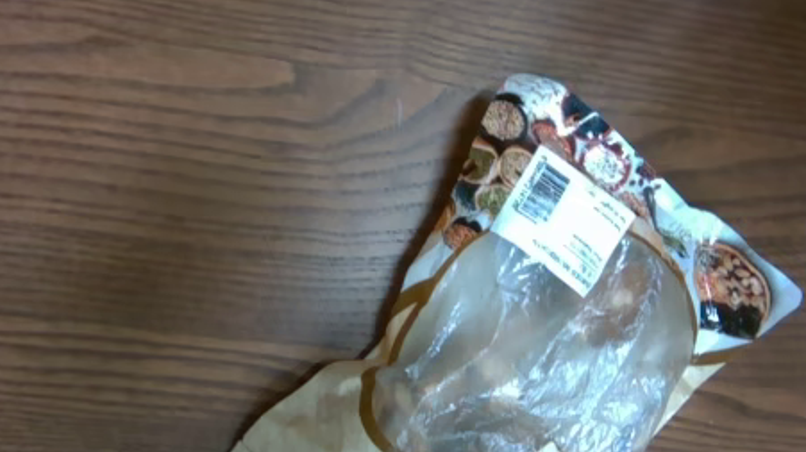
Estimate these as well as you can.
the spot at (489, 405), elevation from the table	52 mm
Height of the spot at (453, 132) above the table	0 mm
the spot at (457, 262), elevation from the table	44 mm
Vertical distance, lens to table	262 mm
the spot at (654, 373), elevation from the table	47 mm
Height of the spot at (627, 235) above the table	48 mm
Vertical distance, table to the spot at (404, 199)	0 mm
